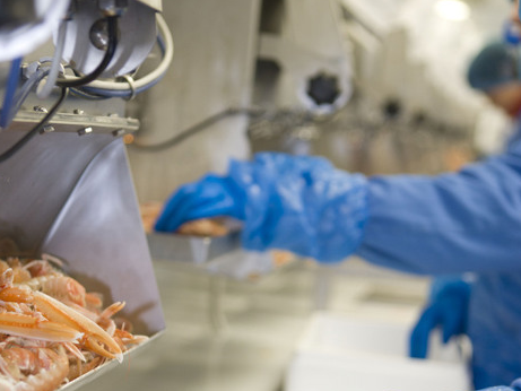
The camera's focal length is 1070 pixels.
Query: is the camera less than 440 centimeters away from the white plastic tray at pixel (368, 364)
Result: yes
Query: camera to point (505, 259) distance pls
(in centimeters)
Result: roughly 169.5 centimeters
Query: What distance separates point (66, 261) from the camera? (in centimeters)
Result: roughly 122.3 centimeters
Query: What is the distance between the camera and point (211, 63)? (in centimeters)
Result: roughly 175.8 centimeters
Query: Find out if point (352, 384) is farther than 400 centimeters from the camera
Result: no
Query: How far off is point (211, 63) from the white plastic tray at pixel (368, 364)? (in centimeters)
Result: roughly 56.8 centimeters
